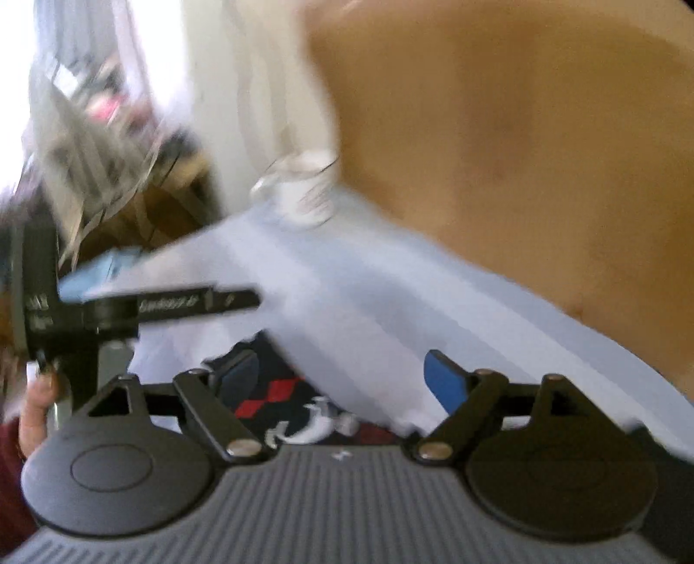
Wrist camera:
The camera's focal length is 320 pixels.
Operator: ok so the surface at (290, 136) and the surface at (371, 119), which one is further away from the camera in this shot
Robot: surface at (290, 136)
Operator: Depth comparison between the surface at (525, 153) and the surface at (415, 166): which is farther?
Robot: surface at (415, 166)
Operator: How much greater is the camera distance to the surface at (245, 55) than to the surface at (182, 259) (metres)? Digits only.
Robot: 0.067
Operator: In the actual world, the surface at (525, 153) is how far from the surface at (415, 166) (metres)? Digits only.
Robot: 0.137
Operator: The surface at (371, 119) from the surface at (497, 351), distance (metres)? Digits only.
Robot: 0.286
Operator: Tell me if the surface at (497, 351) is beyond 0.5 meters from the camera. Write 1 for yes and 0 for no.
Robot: 0
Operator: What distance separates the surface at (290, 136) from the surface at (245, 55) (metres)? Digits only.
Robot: 0.209
